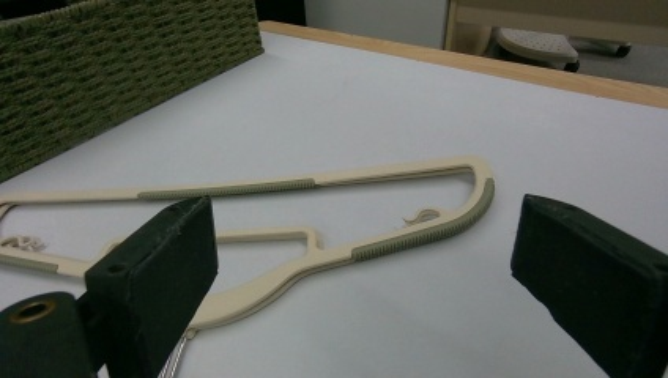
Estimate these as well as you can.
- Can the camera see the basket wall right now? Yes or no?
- Yes.
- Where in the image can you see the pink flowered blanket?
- Not in view.
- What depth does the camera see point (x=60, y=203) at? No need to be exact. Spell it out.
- Twenty-nine centimetres.
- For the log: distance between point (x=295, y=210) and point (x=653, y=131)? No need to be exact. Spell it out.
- Thirty-one centimetres.
